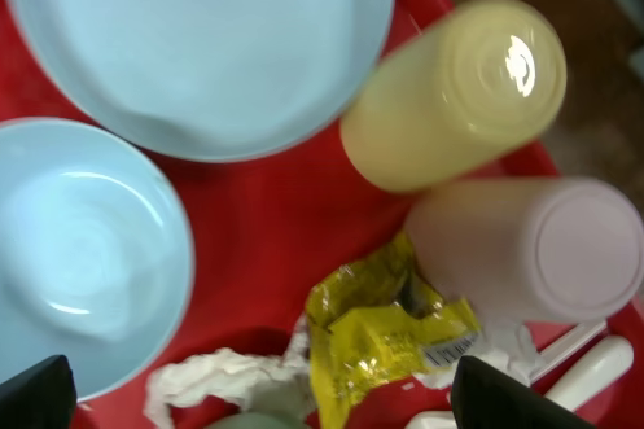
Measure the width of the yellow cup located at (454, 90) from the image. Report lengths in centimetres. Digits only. 5.7
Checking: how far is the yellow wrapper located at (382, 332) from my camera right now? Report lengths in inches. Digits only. 7.4
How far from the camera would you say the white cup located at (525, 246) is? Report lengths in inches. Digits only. 6.1
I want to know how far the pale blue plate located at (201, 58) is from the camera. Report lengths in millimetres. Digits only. 220
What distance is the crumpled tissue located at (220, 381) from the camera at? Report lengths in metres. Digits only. 0.207
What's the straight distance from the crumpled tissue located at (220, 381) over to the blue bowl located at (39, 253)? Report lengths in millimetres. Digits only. 113
